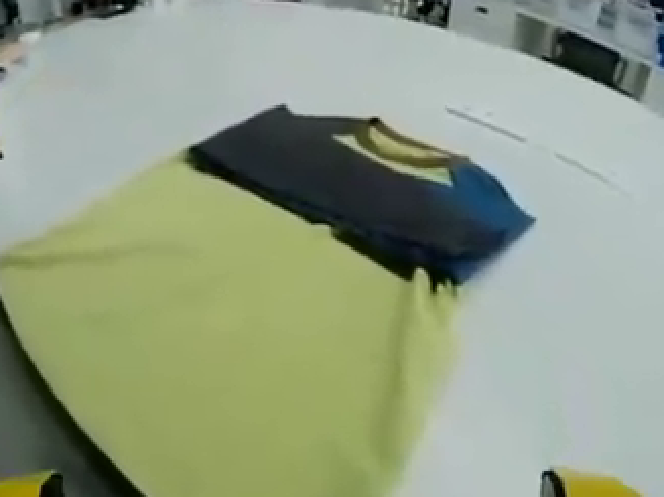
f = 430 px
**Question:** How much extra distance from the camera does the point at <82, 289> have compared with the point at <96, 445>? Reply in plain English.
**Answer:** Depth difference is 0.091m.

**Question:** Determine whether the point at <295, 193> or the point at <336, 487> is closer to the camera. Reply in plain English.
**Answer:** Going with the point at <336, 487>.

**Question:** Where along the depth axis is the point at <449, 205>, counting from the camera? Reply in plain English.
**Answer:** Close to 0.385m.

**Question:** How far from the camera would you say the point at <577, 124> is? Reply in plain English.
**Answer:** Somewhere near 0.623m.

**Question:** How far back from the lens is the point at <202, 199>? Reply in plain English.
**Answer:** 0.384m or so.

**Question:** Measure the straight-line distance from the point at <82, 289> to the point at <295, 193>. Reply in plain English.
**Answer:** They're about 0.202m apart.

